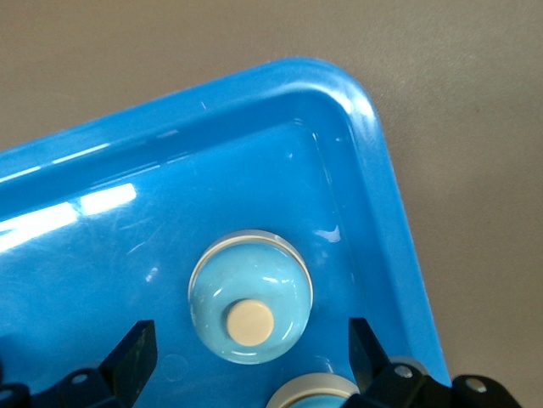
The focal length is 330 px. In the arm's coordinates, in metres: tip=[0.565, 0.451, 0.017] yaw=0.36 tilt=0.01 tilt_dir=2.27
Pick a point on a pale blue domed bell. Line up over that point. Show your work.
Pale blue domed bell: pixel (249, 308)
Going straight down, the gripper lands at: (251, 325)
Gap right in the image ≈ 0.001 m
Gap up in the image ≈ 0.020 m
Image right, in the arm's axes = (cos(yaw), sin(yaw)) = (cos(0.36), sin(0.36)) = (0.936, 0.352)
Image up, in the arm's axes = (-sin(yaw), cos(yaw)) = (-0.352, 0.936)
Move = gap right × image right + gap up × image up = 0.001 × (0.936, 0.352) + 0.020 × (-0.352, 0.936) = (-0.006, 0.019) m
Goal = tip + move = (0.565, 0.451) + (-0.006, 0.019) = (0.559, 0.470) m
Length of the move = √((-0.006)² + 0.019²) = 0.01992 m
Lined up to begin with (within 0.02 m)? 0.01992 < 0.02, so yes
